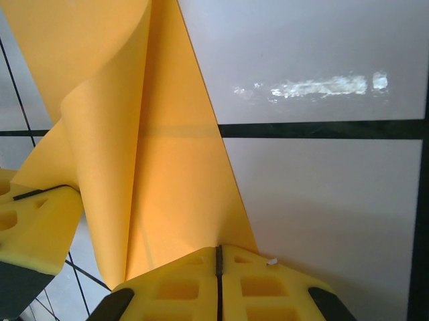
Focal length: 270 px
**Question:** How far does the sheet at (167, 180) lie from the point of view of this shot? Report lengths in centimetres. Round it. Use a full sentence.
**Answer:** The depth of the sheet at (167, 180) is 10 cm.

**Question:** Which is closer to where the photo was taken from, the spot at pixel (67, 312) or the spot at pixel (46, 205)? Use a full sentence.
**Answer:** Of the spot at pixel (67, 312) and the spot at pixel (46, 205), the camera is closer to the spot at pixel (46, 205).

**Question:** Estimate how far from the lens the spot at pixel (183, 214) is. Report lengths in centimetres. Round it. Use a full sentence.
**Answer:** From where the picture was taken, the spot at pixel (183, 214) is about 10 cm away.

**Question:** If you measured straight from the spot at pixel (130, 117) to the sheet at (167, 180) with a ruler, what would you get? Report lengths in centimetres. Round it. Use a full sentence.
**Answer:** A straight line from the spot at pixel (130, 117) to the sheet at (167, 180) would be 3 cm long.

**Question:** Report the depth value at the spot at pixel (130, 117). Report lengths in centimetres. Round it. Use a full sentence.
**Answer:** Relative to the camera, the spot at pixel (130, 117) sits at a depth of 8 cm.

**Question:** How far does the camera sit from the spot at pixel (235, 169)? Report lengths in centimetres. Round it. Use a full sentence.
**Answer:** The z-distance from the camera to the spot at pixel (235, 169) is 8 cm.

**Question:** How far is the spot at pixel (146, 234) from where the picture was taken? Report lengths in centimetres. Round it. Use a full sentence.
**Answer:** Looking through the camera, the spot at pixel (146, 234) is about 12 cm away.

**Question:** Camera-to-spot at pixel (122, 25) range? Report lengths in centimetres. Round it. Use a full sentence.
**Answer:** Seen from the camera, the spot at pixel (122, 25) lies at a depth of 9 cm.

